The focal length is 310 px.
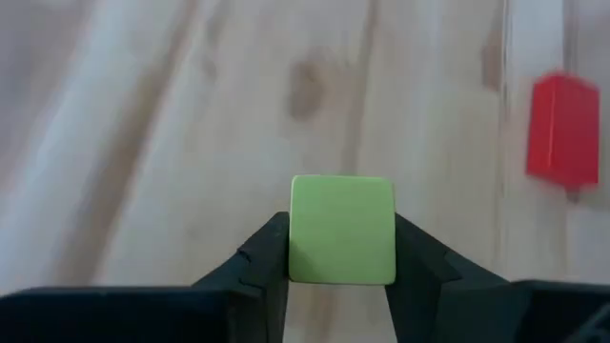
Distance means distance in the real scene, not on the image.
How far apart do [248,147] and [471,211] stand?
0.119 m

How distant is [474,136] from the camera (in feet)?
0.563

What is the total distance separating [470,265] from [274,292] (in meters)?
0.046

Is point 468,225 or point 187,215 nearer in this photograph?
point 187,215

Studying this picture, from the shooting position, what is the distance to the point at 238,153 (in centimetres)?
14.6

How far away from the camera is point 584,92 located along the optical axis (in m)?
0.173

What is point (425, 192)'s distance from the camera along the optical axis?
15.8 centimetres

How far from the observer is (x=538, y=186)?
0.171 m

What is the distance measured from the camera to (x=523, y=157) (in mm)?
174

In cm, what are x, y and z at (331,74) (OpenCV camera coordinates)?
(1.3, -5.3, 16.5)

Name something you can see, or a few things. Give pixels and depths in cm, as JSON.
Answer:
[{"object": "yellow-green block", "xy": [342, 230], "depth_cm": 8.7}]

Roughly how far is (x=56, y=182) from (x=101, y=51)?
0.213ft

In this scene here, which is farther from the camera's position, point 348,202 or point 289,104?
point 289,104

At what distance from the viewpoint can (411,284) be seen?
74 millimetres

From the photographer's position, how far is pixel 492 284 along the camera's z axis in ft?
0.201

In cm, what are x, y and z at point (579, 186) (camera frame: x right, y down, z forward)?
(15.1, 0.7, 16.9)

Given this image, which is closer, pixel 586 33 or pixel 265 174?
pixel 265 174

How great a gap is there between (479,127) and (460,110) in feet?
0.047
